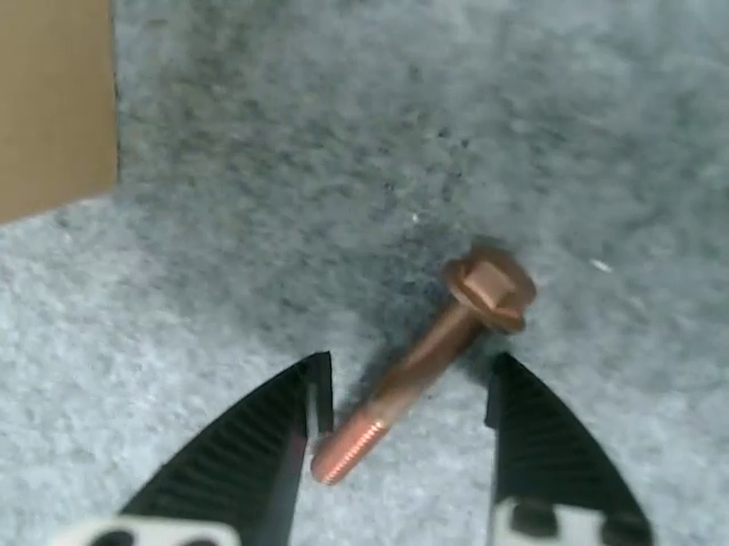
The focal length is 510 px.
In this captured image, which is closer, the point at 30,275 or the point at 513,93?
the point at 513,93

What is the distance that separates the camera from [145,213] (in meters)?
0.125

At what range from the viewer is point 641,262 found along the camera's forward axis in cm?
11.0

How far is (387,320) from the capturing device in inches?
4.87

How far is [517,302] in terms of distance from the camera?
108mm

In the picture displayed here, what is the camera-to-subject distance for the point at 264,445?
0.096 m

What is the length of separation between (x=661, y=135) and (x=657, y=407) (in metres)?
0.062

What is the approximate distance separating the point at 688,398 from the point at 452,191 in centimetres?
7.3

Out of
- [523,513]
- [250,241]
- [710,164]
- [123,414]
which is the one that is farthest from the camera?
[123,414]

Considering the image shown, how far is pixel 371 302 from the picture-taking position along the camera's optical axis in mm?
123

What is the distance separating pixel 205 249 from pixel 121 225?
22mm

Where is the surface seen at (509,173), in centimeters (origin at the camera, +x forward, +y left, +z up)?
(10.8, -3.1, 2.1)

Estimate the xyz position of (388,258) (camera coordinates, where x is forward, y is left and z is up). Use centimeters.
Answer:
(11.8, -0.6, 0.3)

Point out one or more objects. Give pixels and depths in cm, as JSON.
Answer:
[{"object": "loose bolt", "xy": [457, 325], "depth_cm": 11.5}]

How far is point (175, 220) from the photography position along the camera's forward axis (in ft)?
0.408

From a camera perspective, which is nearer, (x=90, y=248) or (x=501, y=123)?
(x=501, y=123)

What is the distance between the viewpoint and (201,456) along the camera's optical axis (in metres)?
0.091

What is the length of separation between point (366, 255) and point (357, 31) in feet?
0.154
